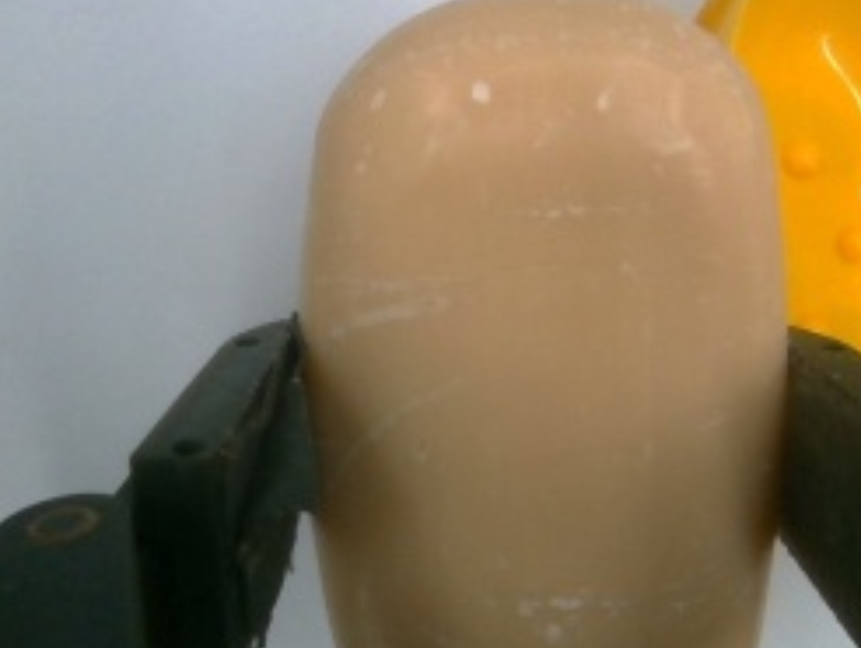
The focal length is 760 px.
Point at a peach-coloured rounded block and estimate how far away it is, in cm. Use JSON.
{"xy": [540, 359], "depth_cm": 7.3}
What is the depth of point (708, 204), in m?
0.073
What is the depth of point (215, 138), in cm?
16.3
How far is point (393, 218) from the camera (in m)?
0.072
